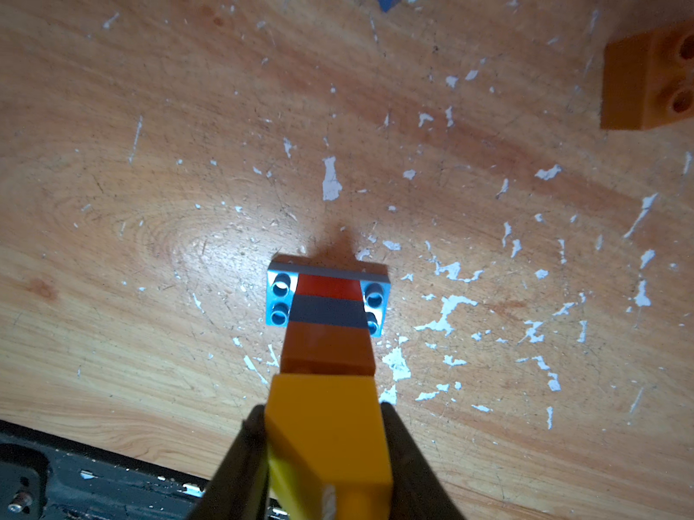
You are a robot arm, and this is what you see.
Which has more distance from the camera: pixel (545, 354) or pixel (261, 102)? pixel (545, 354)
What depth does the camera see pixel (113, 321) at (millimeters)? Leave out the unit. 163
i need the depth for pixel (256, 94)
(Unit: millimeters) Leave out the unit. 124
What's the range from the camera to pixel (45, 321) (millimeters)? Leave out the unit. 161
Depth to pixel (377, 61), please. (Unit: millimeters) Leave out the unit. 122
